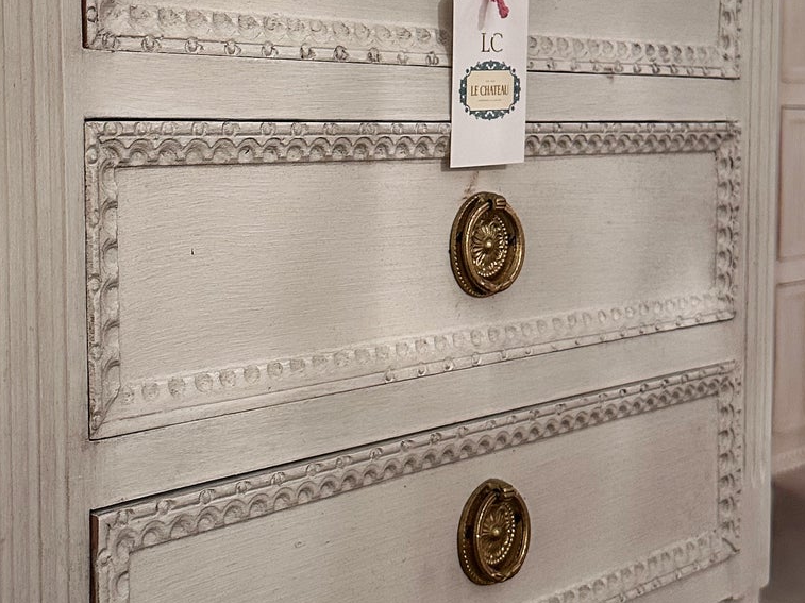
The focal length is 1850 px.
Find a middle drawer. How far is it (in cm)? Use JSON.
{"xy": [384, 256], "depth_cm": 89.8}
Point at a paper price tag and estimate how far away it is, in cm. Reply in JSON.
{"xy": [487, 76], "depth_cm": 94.3}
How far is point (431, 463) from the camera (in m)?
0.93
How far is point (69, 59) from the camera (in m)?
0.75
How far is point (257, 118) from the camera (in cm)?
82.8
